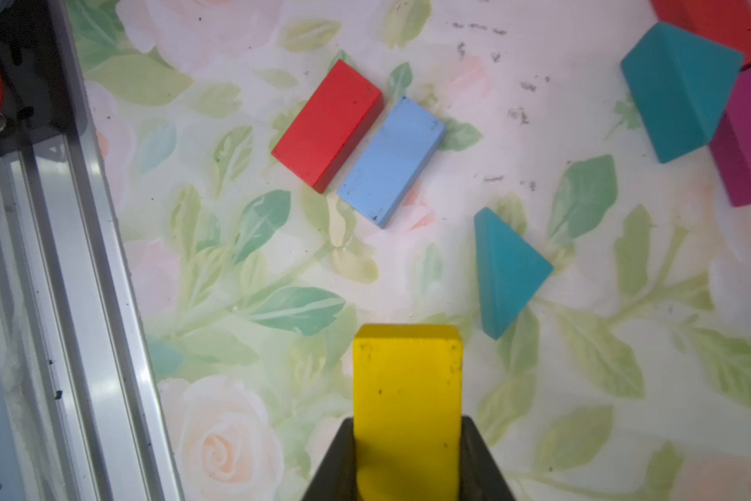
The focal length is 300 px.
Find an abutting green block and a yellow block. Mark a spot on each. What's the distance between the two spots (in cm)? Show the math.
Abutting green block: at (682, 70), depth ≈ 13.6 cm
Yellow block: at (406, 357), depth ≈ 8.0 cm
Gap across the image ≈ 16.2 cm
Depth gap = 13.6 - 8.0 = 5.6 cm
Straight-line distance = sqrt(gap across the image^2 + depth gap^2) = sqrt(16.2^2 + 5.6^2) = 17.1 cm
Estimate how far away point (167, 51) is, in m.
0.181
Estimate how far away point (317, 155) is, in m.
0.157
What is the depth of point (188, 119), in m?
0.178
